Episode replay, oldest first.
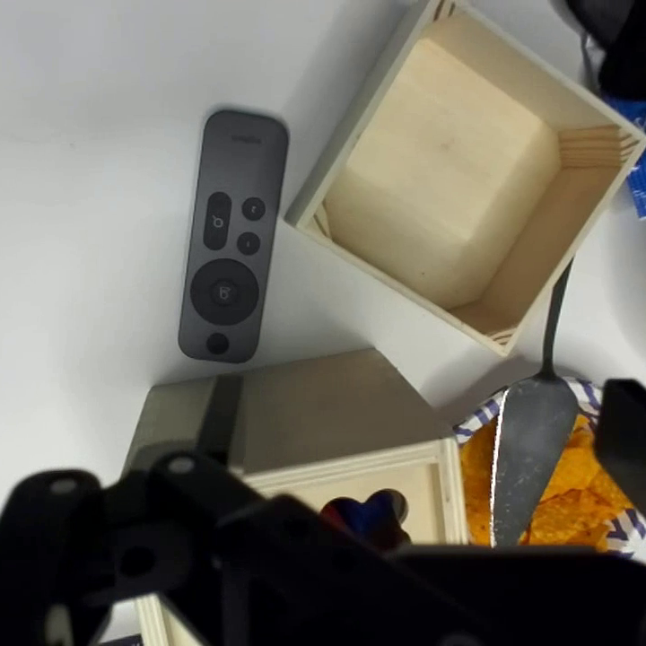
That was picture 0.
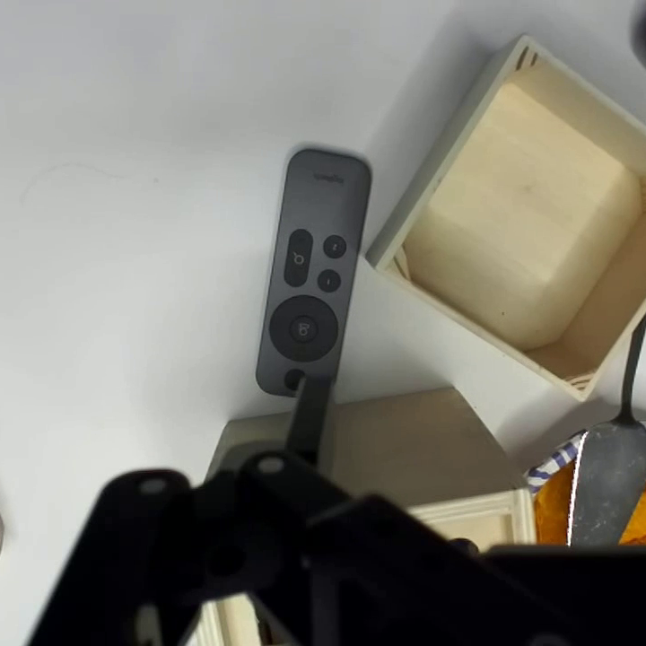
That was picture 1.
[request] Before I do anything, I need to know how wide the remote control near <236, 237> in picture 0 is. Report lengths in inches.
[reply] In reality, the remote control near <236, 237> in picture 0 is 1.9 inches wide.
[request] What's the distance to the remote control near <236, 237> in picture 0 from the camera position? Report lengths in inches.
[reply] The camera is separated from the remote control near <236, 237> in picture 0 by 14.6 inches.
